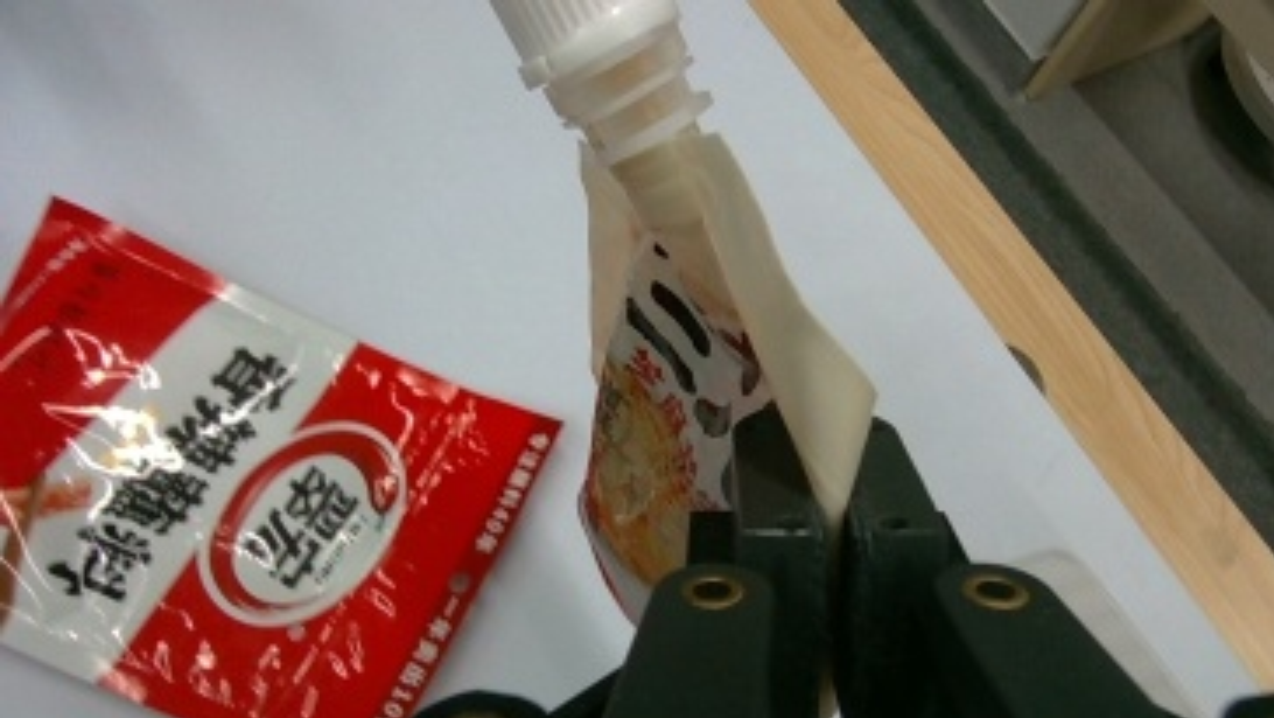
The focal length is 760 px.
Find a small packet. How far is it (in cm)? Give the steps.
Pixel: (264, 488)
Opposite edges: (131, 698), (304, 315)
Apparent span = √((304 - 131)² + (698 - 315)²) = 420 px
Actual span ≈ 16.0 cm
Depth = focal length × actual span / apparent span = 760 × 16.0 / 420 = 29.0 cm
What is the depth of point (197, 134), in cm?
35.6
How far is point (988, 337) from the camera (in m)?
0.428
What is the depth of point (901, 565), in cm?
7.7
